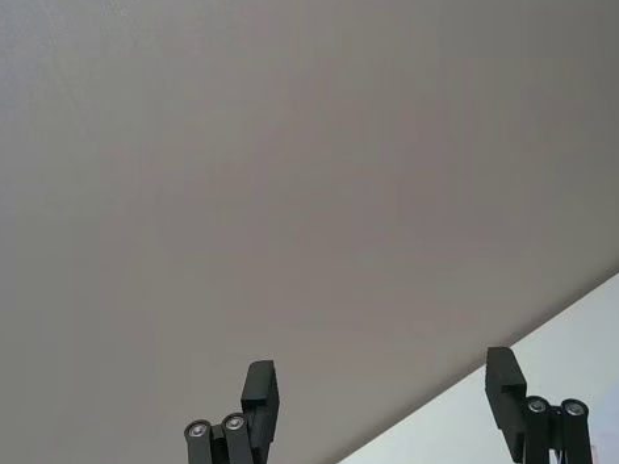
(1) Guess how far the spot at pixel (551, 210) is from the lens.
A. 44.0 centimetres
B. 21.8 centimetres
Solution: A
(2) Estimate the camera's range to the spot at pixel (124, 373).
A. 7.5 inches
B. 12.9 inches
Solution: B
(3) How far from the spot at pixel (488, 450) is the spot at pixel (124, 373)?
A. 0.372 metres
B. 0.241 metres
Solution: B
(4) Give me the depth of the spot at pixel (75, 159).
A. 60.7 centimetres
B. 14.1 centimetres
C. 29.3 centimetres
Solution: C
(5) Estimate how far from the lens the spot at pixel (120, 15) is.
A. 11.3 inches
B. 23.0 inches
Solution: A
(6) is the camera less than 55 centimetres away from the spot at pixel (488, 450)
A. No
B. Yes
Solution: B
